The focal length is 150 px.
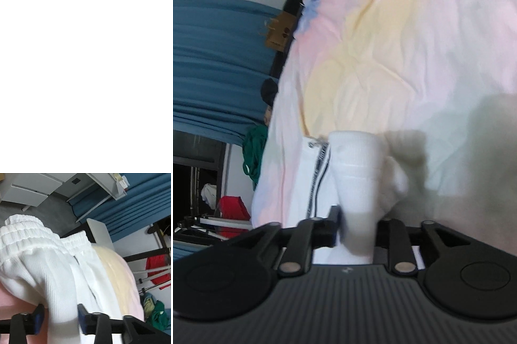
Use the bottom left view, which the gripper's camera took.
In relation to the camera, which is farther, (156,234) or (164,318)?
(156,234)

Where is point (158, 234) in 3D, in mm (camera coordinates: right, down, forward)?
(981, -325, 1716)

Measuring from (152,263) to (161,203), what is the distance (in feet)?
2.72

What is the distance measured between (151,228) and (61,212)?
1.21 m

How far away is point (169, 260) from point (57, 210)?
1.46 meters

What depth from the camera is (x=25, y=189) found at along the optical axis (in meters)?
0.93

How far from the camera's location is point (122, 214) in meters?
1.83

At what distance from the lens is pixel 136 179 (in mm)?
1658

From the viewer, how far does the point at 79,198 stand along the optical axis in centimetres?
204.0

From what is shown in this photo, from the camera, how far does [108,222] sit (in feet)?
6.37

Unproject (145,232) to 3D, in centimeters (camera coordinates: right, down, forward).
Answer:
(81.3, -35.8, 179.2)

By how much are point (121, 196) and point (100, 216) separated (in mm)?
426

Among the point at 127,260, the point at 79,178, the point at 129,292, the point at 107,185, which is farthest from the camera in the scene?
the point at 79,178

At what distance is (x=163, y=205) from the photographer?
1.56 m

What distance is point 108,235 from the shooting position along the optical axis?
1506 mm

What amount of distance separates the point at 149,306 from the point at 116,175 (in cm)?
155.0

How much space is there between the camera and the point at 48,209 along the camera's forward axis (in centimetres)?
159.7

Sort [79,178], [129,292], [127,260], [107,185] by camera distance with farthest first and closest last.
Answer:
[79,178], [107,185], [127,260], [129,292]

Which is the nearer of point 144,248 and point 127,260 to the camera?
point 127,260

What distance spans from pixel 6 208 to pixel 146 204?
161.6 cm

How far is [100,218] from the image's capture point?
6.452 feet

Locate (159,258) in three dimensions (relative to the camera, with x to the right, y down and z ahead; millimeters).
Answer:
(769, -9, 1348)

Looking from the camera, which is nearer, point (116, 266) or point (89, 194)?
point (116, 266)
